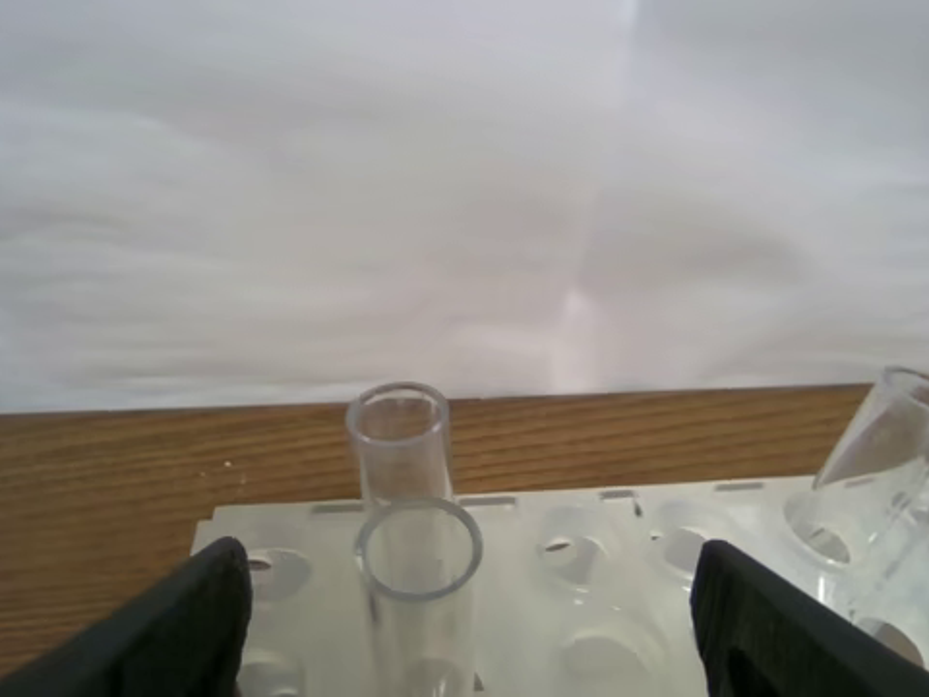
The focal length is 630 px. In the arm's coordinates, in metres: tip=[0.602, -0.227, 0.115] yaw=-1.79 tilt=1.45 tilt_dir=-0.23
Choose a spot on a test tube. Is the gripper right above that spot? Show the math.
Test tube: at (426, 626)
Going straight down, the gripper lands at: (456, 689)
Error right in the image ≈ -0.007 m
Error up in the image ≈ 0.011 m
Image right, in the arm's axes = (cos(yaw), sin(yaw)) = (cos(-1.79), sin(-1.79)) = (-0.217, -0.976)
Image up, in the arm's axes = (-sin(yaw), cos(yaw)) = (0.976, -0.217)
Move = error right × image right + error up × image up = -0.007 × (-0.217, -0.976) + 0.011 × (0.976, -0.217) = (0.012, 0.004) m
New position = tip + move = (0.602, -0.227) + (0.012, 0.004) = (0.614, -0.223) m
Length of the move = √(0.012² + 0.004²) = 0.013 m
Lined up (within 0.02 m)? 0.013 < 0.02, so yes
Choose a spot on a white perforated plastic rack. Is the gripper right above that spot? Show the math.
White perforated plastic rack: at (589, 548)
Going straight down, the gripper lands at: (456, 689)
Error right in the image ≈ 0.026 m
Error up in the image ≈ 0.029 m
Image right, in the arm's axes = (cos(yaw), sin(yaw)) = (cos(-1.79), sin(-1.79)) = (-0.217, -0.976)
Image up, in the arm's axes = (-sin(yaw), cos(yaw)) = (0.976, -0.217)
Move = error right × image right + error up × image up = 0.026 × (-0.217, -0.976) + 0.029 × (0.976, -0.217) = (0.023, -0.032) m
New position = tip + move = (0.602, -0.227) + (0.023, -0.032) = (0.625, -0.259) m
Length of the move = √(0.023² + (-0.032)²) = 0.039 m
Lined up (within 0.02 m)? 0.039 ≥ 0.02, so no
